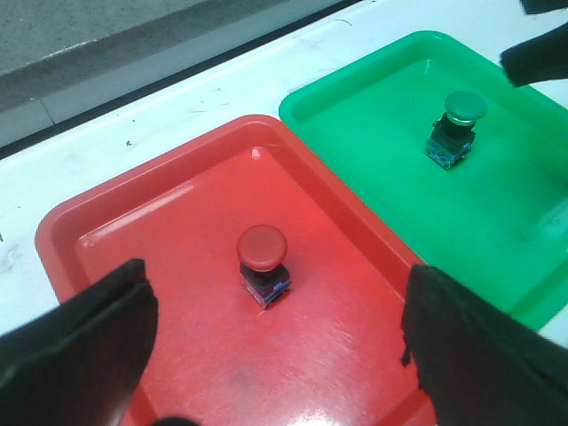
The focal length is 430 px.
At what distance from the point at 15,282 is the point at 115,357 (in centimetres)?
37.0

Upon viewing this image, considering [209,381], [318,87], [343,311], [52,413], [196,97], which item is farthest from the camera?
[196,97]

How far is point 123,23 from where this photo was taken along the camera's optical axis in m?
0.467

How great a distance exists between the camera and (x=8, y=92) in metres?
0.431

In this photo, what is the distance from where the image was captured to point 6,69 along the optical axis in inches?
16.55

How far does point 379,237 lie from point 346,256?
39 mm

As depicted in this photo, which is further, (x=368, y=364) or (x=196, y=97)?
(x=196, y=97)

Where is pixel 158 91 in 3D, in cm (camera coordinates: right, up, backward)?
(-15.8, 12.7, -54.5)

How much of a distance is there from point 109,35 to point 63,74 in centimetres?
6.2

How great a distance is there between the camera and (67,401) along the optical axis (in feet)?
0.241

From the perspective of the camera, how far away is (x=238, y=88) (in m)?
0.549

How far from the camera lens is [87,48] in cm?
44.9

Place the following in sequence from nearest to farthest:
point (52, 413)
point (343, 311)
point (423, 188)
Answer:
point (52, 413), point (343, 311), point (423, 188)

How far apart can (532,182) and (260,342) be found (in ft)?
1.038

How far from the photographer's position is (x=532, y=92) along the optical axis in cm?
49.2

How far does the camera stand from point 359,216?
1.281 feet

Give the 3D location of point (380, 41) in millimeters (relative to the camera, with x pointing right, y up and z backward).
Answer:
(131, 209, -602)

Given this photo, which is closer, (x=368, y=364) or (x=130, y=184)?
(x=368, y=364)

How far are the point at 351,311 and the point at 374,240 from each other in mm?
64

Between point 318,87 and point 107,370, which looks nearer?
point 107,370

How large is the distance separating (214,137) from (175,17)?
14.7 cm

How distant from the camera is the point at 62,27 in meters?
0.462

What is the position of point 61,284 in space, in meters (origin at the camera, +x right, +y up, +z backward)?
(-0.182, -0.074, -0.359)
